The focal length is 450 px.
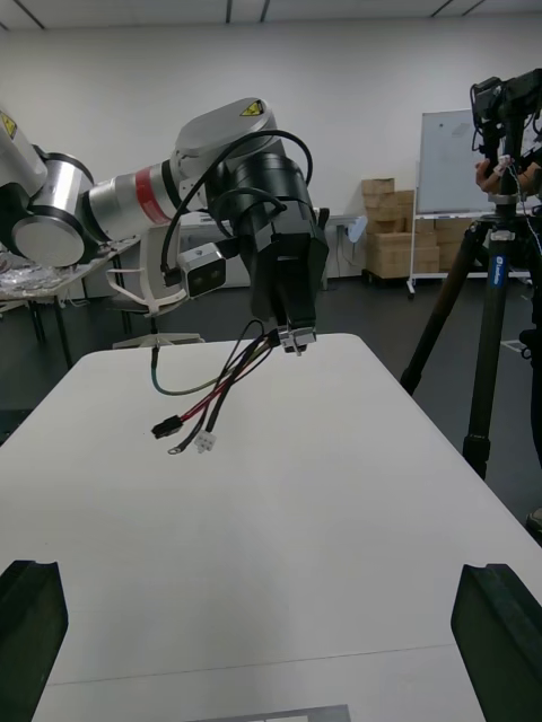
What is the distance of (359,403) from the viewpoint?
2.646ft

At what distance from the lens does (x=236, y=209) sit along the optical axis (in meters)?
0.43

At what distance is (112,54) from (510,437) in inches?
194.82

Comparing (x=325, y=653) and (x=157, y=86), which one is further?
(x=157, y=86)

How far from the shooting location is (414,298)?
443.0 cm

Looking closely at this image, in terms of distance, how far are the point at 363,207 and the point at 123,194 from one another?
4705 mm

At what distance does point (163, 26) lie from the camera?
4.34m

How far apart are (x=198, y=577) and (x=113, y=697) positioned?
0.13 m

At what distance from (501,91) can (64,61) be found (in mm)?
5020

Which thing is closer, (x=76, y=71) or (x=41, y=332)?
(x=41, y=332)

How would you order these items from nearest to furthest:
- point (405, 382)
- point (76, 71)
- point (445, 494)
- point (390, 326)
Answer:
point (445, 494)
point (405, 382)
point (390, 326)
point (76, 71)

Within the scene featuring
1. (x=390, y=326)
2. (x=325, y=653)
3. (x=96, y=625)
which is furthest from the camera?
(x=390, y=326)

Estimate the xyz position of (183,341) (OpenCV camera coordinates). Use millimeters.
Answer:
(-550, -142, 3015)

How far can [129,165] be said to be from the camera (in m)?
4.69

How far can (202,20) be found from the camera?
4278 millimetres

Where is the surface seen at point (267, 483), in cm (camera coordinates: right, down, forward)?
(0.3, 16.3, 59.6)

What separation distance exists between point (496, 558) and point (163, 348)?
2.992 feet

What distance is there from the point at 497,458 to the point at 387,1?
14.406 ft

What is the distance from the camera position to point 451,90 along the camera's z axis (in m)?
4.49

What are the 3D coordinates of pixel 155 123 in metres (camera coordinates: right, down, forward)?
(-1.138, -2.486, 4.579)

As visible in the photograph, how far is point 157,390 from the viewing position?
2.956 feet

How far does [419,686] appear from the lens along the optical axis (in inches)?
13.26

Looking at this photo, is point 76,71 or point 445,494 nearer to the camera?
point 445,494
